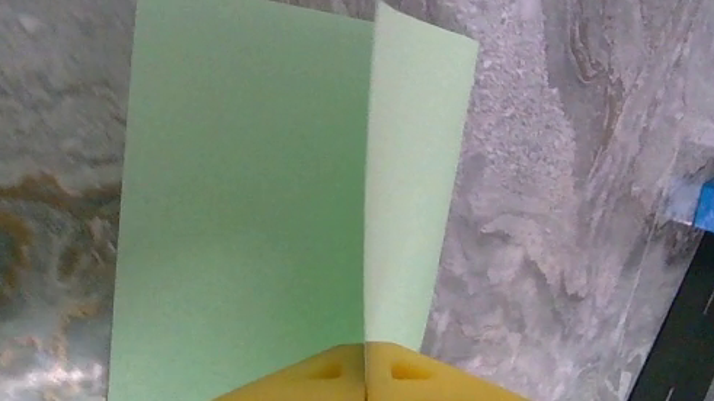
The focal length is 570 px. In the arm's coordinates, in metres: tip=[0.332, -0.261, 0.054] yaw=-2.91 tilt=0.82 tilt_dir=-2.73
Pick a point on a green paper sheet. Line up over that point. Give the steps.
Green paper sheet: pixel (253, 202)
Where the gripper would land: (232, 292)
Error right in the picture: about 0.006 m
Error up in the picture: about 0.018 m
Picture right, in the arm's axes = (cos(yaw), sin(yaw)) = (cos(-2.91), sin(-2.91)) = (-0.973, -0.230)
Picture up, in the arm's axes = (-sin(yaw), cos(yaw)) = (0.230, -0.973)
Move = error right * picture right + error up * picture up = 0.006 * (-0.973, -0.230) + 0.018 * (0.230, -0.973) = (-0.002, -0.019) m
New position = tip + move = (0.332, -0.261) + (-0.002, -0.019) = (0.330, -0.280) m
Length of the move = sqrt((-0.002)^2 + (-0.019)^2) = 0.019 m
Lined up before moving (within 0.02 m)? 0.019 < 0.02, so yes
